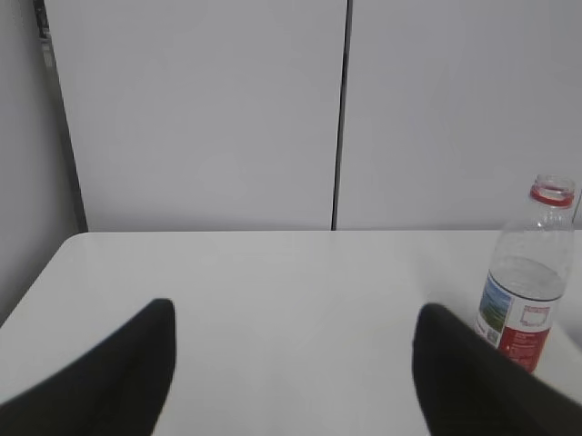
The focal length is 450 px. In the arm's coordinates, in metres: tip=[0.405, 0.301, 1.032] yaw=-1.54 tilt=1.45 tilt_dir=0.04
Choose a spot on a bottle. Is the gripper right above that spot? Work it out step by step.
Bottle: at (527, 277)
Where the gripper would land: below the image
Offset right in the image ≈ 0.193 m
Offset up in the image ≈ 0.217 m
Image right, in the arm's axes = (cos(yaw), sin(yaw)) = (cos(-1.54), sin(-1.54)) = (0.031, -1.000)
Image up, in the arm's axes = (-sin(yaw), cos(yaw)) = (1.000, 0.031)
Move = offset right × image right + offset up × image up = 0.193 × (0.031, -1.000) + 0.217 × (1.000, 0.031) = (0.223, -0.186) m
Goal = tip + move = (0.405, 0.301) + (0.223, -0.186) = (0.628, 0.115) m
Length of the move = √(0.223² + (-0.186)²) = 0.290 m
Lined up (within 0.02 m)? 0.290 ≥ 0.02, so no
